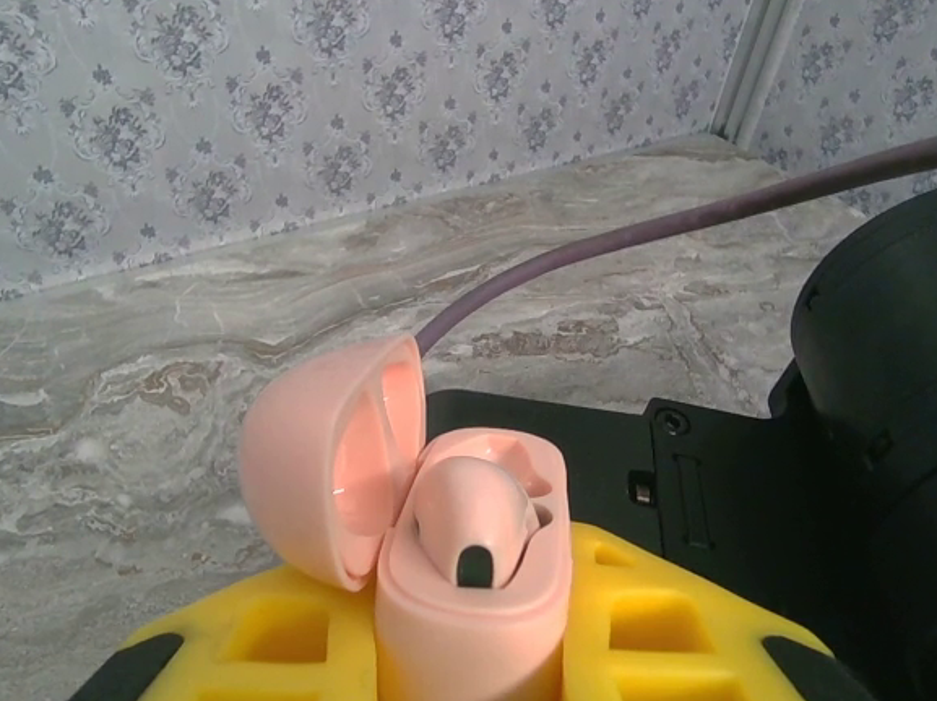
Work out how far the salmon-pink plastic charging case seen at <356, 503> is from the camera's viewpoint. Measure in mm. about 69 mm
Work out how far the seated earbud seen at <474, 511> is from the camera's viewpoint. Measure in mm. about 64 mm
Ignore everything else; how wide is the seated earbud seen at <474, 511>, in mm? about 14 mm
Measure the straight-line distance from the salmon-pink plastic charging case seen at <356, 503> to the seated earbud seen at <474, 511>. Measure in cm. about 1.3 cm
